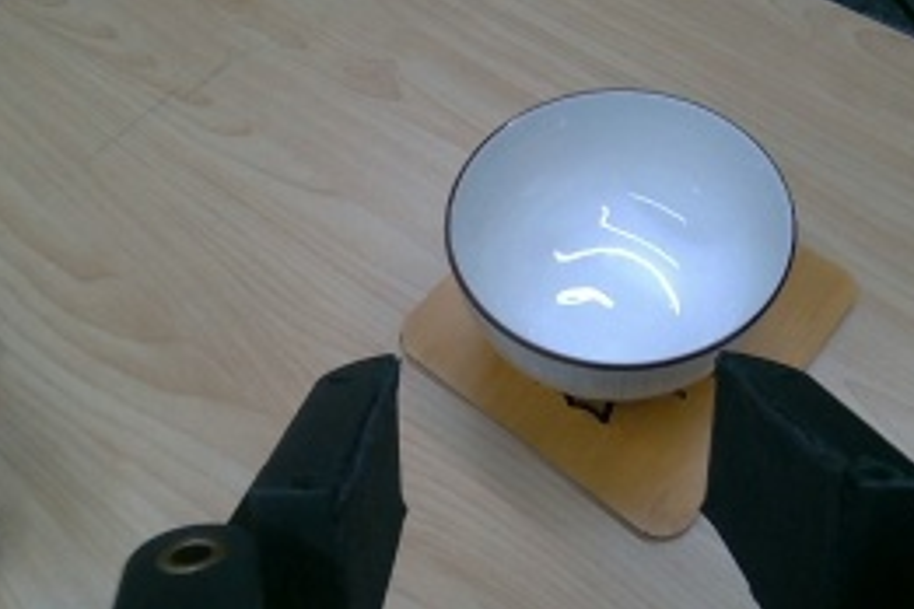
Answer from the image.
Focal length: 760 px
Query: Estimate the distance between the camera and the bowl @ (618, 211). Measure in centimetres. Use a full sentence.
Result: In camera coordinates, the bowl @ (618, 211) has a depth of 27.4 cm.
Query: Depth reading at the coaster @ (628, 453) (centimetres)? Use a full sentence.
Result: The z-distance from the camera to the coaster @ (628, 453) is 29.0 cm.
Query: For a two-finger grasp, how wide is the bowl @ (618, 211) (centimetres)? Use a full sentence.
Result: Side to side, the width of the bowl @ (618, 211) is about 11.2 cm.
